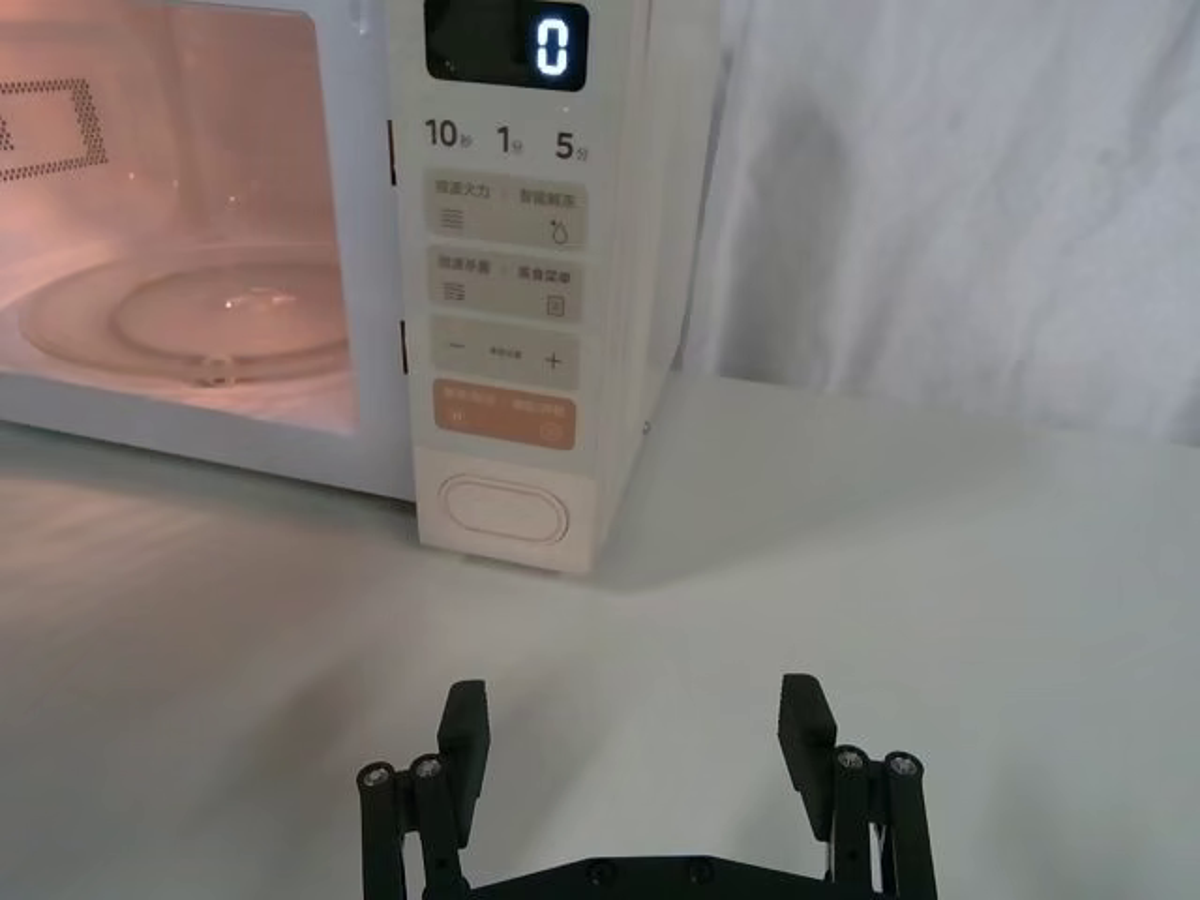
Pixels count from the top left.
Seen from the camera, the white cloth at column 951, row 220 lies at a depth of 53.6 cm.
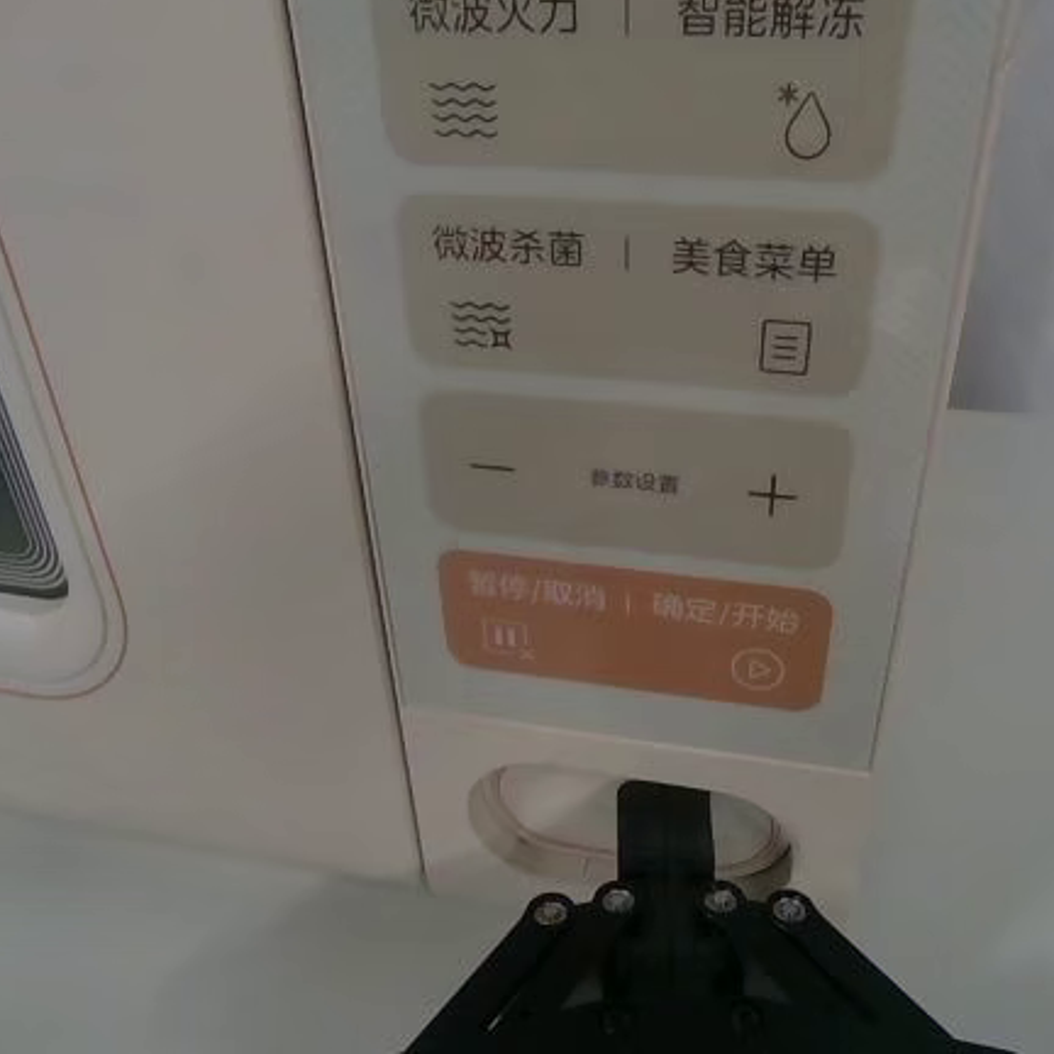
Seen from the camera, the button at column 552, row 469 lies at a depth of 13.3 cm.
